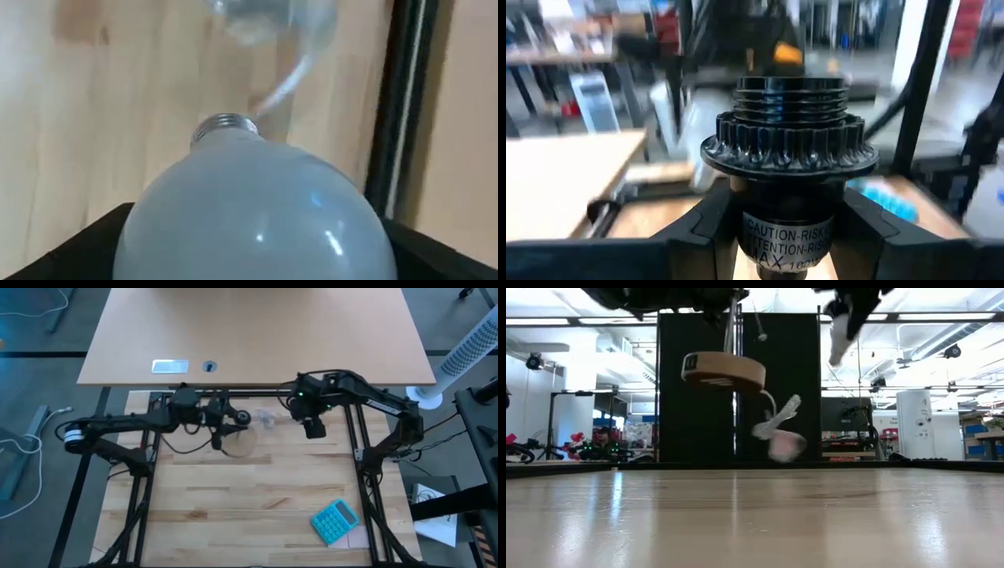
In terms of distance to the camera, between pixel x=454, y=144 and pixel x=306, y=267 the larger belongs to pixel x=454, y=144.
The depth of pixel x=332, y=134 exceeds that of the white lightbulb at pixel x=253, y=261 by 37.2 centimeters.
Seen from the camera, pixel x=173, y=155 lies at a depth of 37.7 centimeters.
